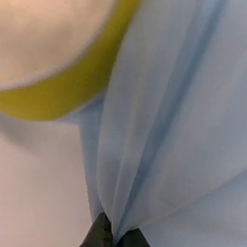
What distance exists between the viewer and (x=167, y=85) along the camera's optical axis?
16.2cm

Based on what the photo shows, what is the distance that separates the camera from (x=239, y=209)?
193 millimetres

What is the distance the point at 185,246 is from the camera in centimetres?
19.3

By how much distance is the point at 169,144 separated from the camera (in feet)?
0.535

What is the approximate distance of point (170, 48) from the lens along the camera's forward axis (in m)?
0.163

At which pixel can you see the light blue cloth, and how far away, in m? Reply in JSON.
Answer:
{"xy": [116, 223], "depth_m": 0.130}

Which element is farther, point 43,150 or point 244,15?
point 43,150

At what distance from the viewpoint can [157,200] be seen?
0.508ft

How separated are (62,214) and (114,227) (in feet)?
0.490

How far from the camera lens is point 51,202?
0.867ft

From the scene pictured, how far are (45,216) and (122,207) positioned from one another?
14.5 cm

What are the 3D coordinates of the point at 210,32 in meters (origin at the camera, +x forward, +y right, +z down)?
(0.172, 0.037, -0.039)

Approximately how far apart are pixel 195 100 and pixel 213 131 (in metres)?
0.017

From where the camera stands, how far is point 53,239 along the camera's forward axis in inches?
10.48

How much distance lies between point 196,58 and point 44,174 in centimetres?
14.2

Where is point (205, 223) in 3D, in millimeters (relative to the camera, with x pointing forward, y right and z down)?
(192, 41, 51)

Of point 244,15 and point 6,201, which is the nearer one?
point 244,15
